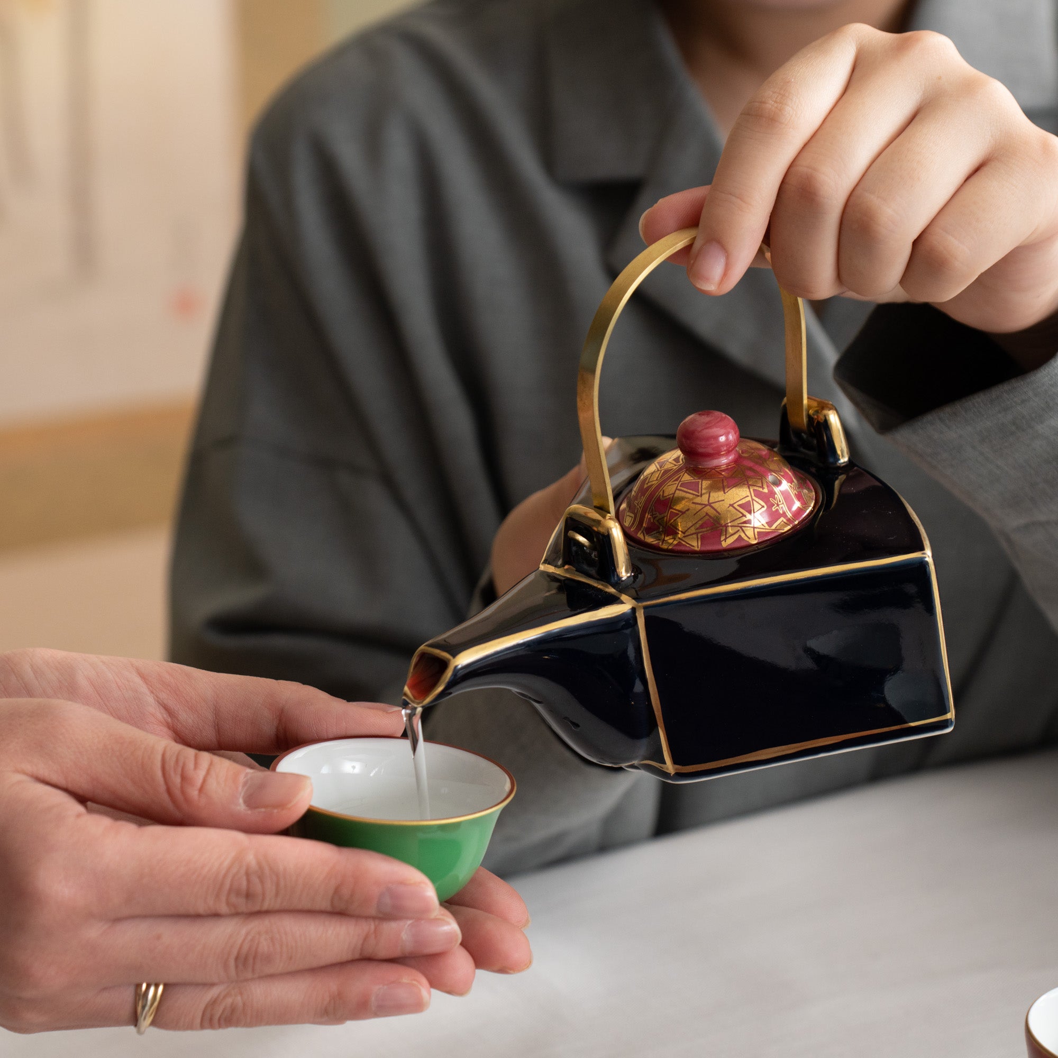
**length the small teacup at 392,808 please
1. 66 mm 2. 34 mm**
1.

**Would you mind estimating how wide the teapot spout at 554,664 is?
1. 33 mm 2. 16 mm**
1.

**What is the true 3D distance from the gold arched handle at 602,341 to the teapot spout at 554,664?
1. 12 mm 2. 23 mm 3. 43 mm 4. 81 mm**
4.

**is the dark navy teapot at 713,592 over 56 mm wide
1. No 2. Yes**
2.

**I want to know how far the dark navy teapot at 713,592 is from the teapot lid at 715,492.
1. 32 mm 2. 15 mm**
1.

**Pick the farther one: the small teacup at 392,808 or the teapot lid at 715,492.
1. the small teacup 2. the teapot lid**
1.

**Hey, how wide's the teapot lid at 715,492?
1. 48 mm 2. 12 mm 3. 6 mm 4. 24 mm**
1.

